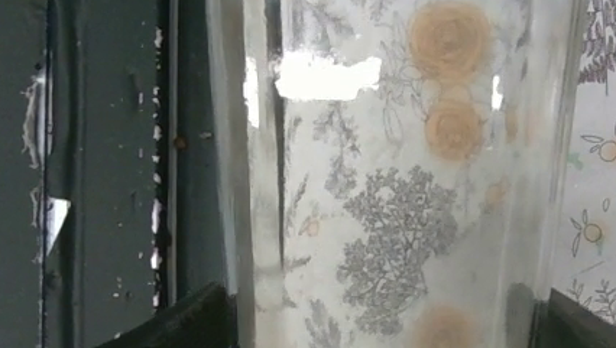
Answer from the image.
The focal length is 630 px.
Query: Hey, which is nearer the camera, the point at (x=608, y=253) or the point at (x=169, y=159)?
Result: Looking at the point at (x=608, y=253) and the point at (x=169, y=159), the camera sits closer to the point at (x=608, y=253).
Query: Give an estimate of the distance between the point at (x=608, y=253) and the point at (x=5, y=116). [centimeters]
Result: The vector from the point at (x=608, y=253) to the point at (x=5, y=116) has a length of 31.2 centimeters.
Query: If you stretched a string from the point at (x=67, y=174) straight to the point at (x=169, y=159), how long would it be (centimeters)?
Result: The direct distance between the point at (x=67, y=174) and the point at (x=169, y=159) works out to 5.5 centimeters.
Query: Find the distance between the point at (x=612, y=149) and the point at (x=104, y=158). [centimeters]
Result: The point at (x=104, y=158) lies at a distance from the point at (x=612, y=149) of about 25.2 centimeters.
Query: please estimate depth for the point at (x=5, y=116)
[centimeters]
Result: Looking through the camera, the point at (x=5, y=116) is about 34.8 centimeters away.
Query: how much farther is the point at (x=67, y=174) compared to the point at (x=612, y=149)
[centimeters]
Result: The range offset of the point at (x=67, y=174) beyond the point at (x=612, y=149) is 5.9 centimeters.
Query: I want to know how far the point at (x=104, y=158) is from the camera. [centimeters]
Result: The range from the camera to the point at (x=104, y=158) is 33.6 centimeters.
